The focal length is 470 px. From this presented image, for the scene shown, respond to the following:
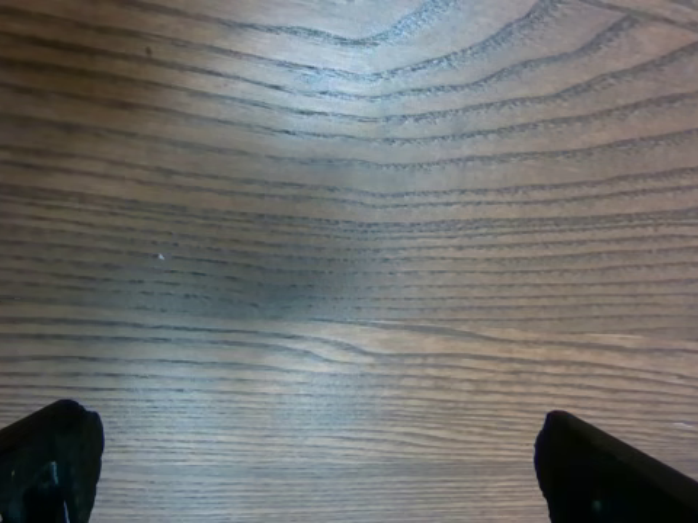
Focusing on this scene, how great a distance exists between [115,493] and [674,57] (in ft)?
0.875

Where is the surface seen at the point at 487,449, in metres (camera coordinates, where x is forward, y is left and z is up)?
(0.228, -0.065, -0.089)

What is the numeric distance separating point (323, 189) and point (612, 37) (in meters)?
0.108

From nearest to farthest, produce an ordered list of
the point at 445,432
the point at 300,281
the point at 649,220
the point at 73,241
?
the point at 73,241 < the point at 300,281 < the point at 649,220 < the point at 445,432

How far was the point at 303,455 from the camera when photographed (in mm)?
203

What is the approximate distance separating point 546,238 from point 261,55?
0.125 metres

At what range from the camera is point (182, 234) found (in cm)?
15.3

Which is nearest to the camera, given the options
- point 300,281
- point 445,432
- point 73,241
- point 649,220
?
point 73,241

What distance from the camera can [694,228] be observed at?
204mm

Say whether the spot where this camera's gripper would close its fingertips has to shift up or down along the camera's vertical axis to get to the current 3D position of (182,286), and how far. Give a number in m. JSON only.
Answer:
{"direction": "up", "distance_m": 0.025}

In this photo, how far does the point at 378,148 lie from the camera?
15.8 centimetres

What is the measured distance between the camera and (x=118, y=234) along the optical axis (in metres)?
0.147

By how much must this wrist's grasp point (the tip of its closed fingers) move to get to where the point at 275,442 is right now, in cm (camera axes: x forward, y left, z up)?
(10.1, 2.3, -4.2)

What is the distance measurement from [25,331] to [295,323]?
0.093 metres

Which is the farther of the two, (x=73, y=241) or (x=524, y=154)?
(x=524, y=154)

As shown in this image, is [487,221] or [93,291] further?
[487,221]

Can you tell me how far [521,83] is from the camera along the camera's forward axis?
0.161 metres

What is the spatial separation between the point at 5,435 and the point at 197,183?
93 mm

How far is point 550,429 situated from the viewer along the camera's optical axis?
0.095 meters

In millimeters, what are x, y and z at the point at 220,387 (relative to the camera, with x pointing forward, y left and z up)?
(179, 50, -48)

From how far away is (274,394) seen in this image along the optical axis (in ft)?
0.611

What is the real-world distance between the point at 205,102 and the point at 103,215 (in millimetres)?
48

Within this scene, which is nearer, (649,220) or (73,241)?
(73,241)

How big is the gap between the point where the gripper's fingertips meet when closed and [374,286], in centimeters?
8.9

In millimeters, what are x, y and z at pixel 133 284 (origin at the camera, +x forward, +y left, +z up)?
(155, 73, -8)

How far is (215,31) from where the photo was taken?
13.2 centimetres

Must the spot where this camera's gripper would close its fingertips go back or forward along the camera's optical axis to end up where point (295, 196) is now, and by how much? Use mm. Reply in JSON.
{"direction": "forward", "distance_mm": 62}
